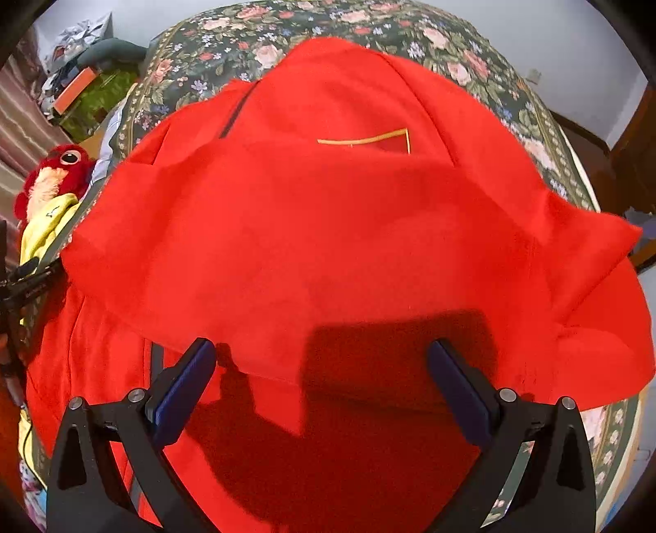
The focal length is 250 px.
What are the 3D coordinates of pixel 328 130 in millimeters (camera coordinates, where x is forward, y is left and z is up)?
(140, -5, 88)

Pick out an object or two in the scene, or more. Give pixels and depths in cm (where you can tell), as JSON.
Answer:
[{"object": "floral bedspread", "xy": [254, 45]}, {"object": "large red garment", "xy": [328, 230], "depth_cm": 12.3}, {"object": "white wall", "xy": [574, 49]}, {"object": "wooden door", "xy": [636, 135]}]

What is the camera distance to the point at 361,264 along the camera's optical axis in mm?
116

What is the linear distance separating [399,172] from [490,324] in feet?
0.288

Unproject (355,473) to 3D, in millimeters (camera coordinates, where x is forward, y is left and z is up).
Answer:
(84, -15, -90)

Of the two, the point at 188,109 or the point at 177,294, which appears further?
the point at 188,109

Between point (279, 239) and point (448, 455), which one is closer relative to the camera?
point (448, 455)

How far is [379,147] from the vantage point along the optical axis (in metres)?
0.126

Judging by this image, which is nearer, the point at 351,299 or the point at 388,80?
the point at 351,299

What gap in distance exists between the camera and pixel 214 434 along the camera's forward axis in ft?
0.328

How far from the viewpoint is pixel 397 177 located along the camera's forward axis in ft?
0.390

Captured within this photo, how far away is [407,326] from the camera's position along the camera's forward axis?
10.4 centimetres

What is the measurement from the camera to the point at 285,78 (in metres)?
0.169

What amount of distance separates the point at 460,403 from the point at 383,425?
0.121ft

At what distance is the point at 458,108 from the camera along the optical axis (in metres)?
0.139

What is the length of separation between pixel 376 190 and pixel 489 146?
0.105 metres

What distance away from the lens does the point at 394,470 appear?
82 mm

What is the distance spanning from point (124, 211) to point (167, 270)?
154 mm
